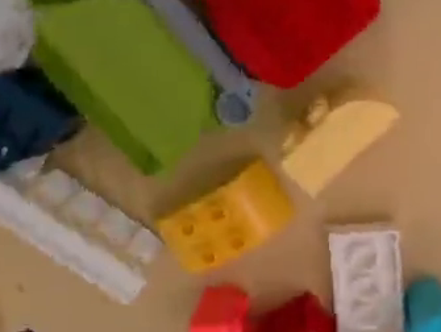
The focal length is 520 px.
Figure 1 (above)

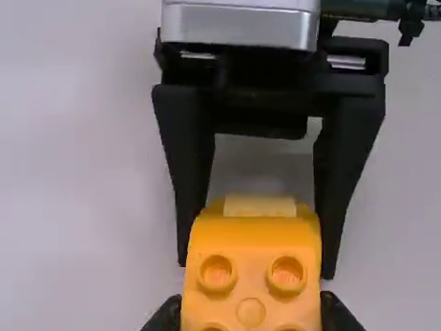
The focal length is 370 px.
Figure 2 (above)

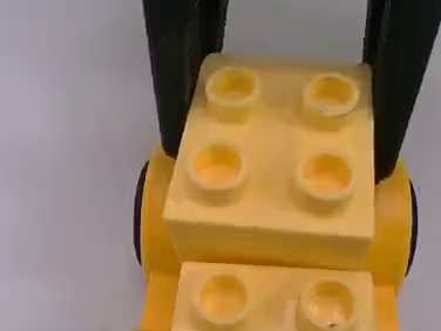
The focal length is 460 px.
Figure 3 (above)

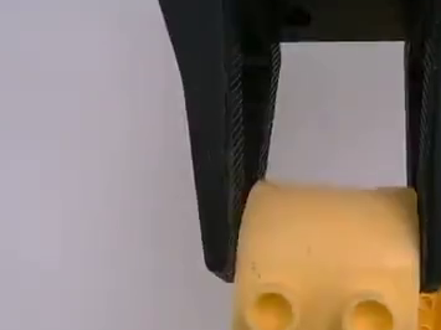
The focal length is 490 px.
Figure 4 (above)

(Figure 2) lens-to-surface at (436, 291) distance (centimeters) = 17
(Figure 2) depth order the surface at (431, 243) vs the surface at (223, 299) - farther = surface at (431, 243)
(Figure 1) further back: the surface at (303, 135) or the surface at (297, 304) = surface at (297, 304)
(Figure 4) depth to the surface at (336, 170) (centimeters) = 29
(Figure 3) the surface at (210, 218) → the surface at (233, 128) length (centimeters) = 2
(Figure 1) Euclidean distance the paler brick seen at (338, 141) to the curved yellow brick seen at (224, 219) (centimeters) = 7
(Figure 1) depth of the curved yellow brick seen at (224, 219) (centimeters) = 23
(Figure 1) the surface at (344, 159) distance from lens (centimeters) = 20
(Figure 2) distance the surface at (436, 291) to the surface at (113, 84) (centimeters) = 24
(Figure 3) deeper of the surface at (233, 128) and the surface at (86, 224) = surface at (86, 224)
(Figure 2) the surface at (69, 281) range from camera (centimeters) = 19
